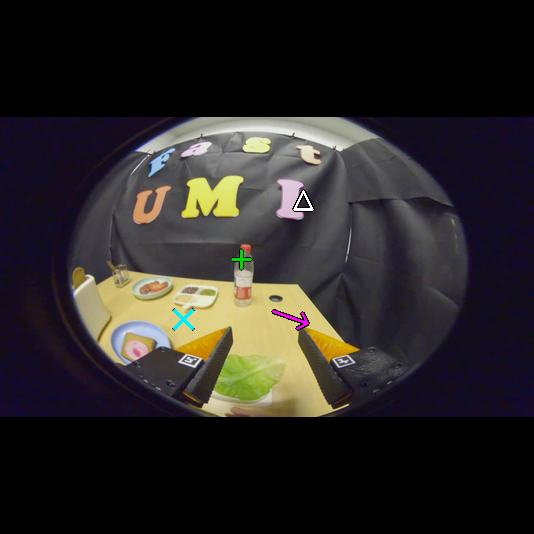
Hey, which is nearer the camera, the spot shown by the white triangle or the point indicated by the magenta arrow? point indicated by the magenta arrow
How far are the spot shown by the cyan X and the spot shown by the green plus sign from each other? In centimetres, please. 28.9
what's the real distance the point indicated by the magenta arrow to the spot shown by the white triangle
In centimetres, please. 74.0
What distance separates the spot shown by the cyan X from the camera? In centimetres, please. 31.6
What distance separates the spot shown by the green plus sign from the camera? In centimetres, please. 40.7
